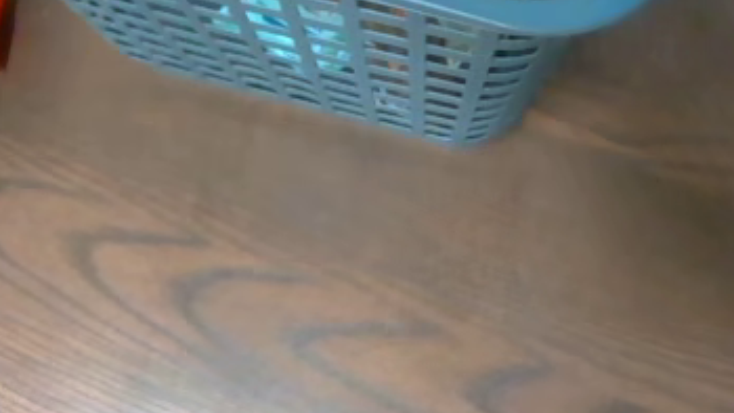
[INFO] viewer distance to the spot at pixel (26, 237) (m): 0.560
[INFO] the spot at pixel (271, 321) distance from lens (m): 0.529
[INFO] the spot at pixel (602, 189) distance from viewpoint (m): 0.544
[INFO] estimated 3D distance, the spot at pixel (659, 32) to the spot at pixel (26, 237) (m): 0.563
